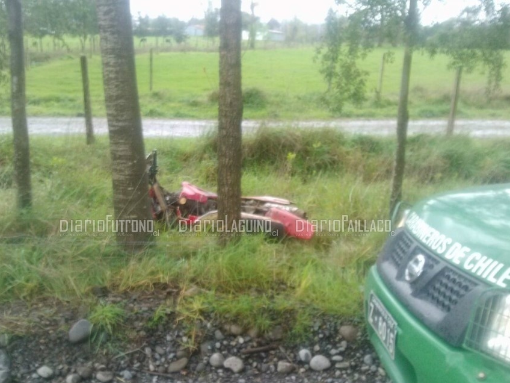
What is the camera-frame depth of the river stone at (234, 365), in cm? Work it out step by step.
Edges: (225, 359), (243, 368)
Actual size parallel to the image plane ~ 13.3 cm
Apparent size = sqrt((243 - 225)**2 + (368 - 359)**2) = 20 px
Focal length ~ 600 px
Depth = focal length * actual size / apparent size = 600 * 13.3 / 20 = 399.0 cm
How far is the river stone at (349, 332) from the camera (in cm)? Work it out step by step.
Edges: (338, 333), (358, 333)
Actual size parallel to the image plane ~ 13.2 cm
Apparent size = 358 - 338 = 20 px
Depth = focal length * actual size / apparent size = 600 * 13.2 / 20 = 396.0 cm
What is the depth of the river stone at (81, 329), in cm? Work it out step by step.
Edges: (68, 331), (91, 331)
Actual size parallel to the image plane ~ 15.3 cm
Apparent size = 91 - 68 = 23 px
Depth = focal length * actual size / apparent size = 600 * 15.3 / 23 = 399.1 cm
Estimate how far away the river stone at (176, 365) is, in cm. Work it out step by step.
Edges: (167, 370), (188, 361)
Actual size parallel to the image plane ~ 14.8 cm
Apparent size = sqrt((188 - 167)**2 + (370 - 361)**2) = 23 px
Depth = focal length * actual size / apparent size = 600 * 14.8 / 23 = 386.1 cm
